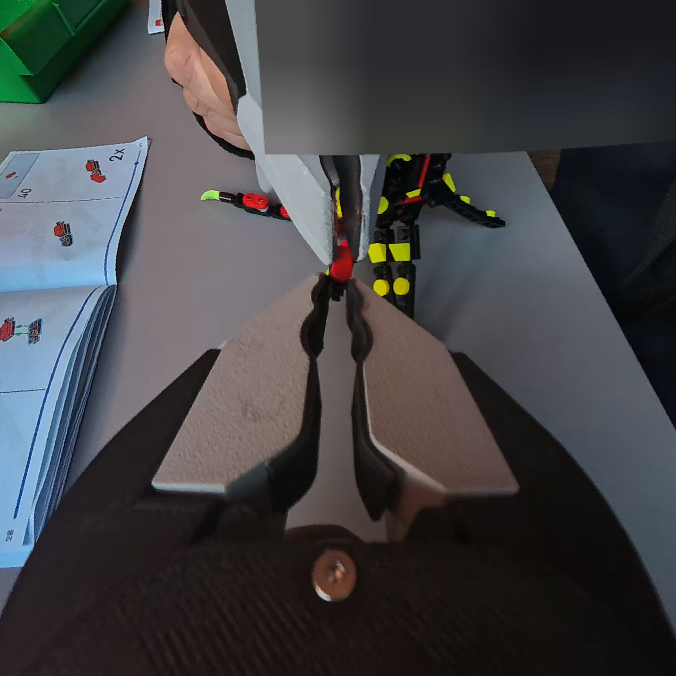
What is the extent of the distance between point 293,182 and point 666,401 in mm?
201

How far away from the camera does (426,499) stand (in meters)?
0.067

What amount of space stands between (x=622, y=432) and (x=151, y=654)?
18.9 centimetres

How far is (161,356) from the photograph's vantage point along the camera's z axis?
195 millimetres

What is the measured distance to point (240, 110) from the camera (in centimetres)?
12.7

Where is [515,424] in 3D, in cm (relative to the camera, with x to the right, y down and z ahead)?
(3.6, 1.7, 7.7)

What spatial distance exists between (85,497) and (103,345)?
6.29 inches

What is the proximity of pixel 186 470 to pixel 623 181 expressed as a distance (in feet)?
0.841

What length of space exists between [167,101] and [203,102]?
0.148m

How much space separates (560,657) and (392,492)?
3.2 centimetres

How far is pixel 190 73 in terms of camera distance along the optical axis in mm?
170

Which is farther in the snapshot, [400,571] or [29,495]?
[29,495]

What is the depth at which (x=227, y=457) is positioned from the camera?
7.1 cm

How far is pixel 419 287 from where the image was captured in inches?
8.02

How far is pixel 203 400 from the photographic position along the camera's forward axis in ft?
0.269

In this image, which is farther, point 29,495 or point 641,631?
point 29,495

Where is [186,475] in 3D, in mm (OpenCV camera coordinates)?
(-27, 24, 68)

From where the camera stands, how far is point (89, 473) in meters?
0.068

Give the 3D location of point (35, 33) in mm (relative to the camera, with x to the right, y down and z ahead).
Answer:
(-229, -231, 268)

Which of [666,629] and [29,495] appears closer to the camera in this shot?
[666,629]

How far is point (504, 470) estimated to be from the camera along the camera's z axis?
0.069 metres
